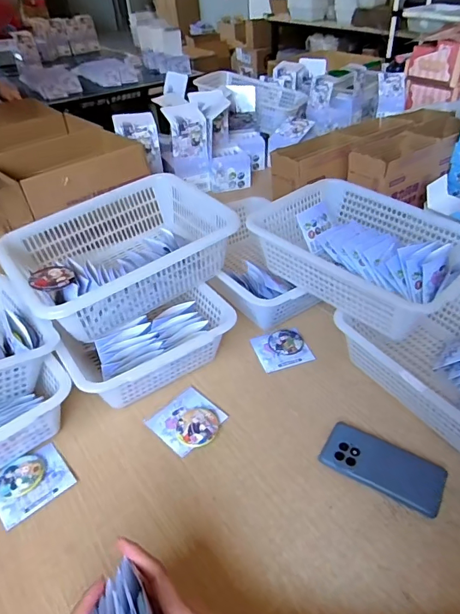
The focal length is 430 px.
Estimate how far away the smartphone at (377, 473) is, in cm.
58.9
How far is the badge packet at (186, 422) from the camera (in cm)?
64.3
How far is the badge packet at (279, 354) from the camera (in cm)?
75.6
